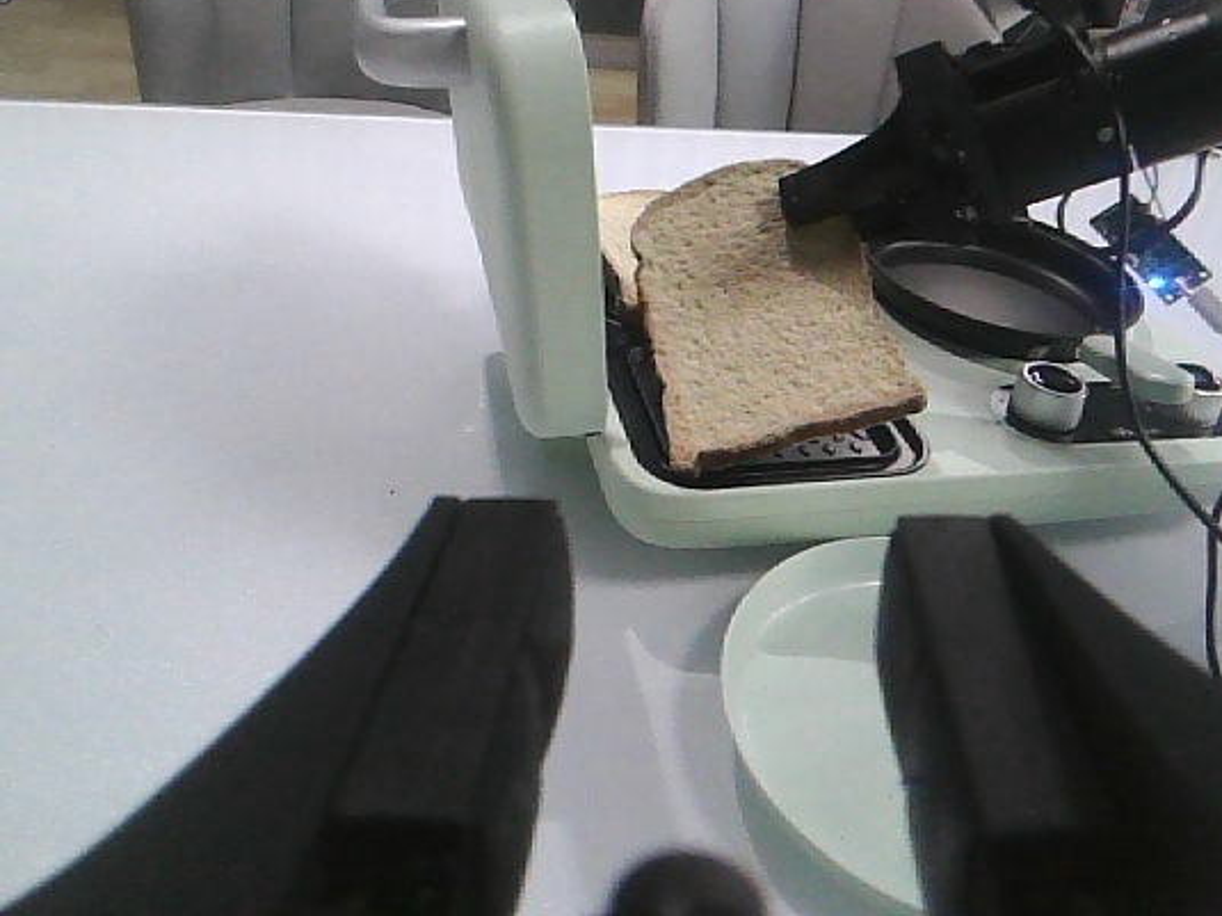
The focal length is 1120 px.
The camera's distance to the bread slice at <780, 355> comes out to 45.8 centimeters.
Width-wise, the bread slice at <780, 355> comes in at 9.4 centimeters.
